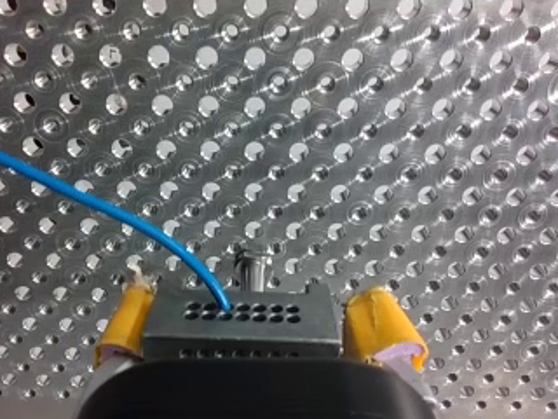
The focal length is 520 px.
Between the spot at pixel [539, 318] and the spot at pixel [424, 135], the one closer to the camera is the spot at pixel [424, 135].
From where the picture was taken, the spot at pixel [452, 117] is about 23.3 cm away.
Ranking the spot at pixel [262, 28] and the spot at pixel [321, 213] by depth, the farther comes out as the spot at pixel [321, 213].
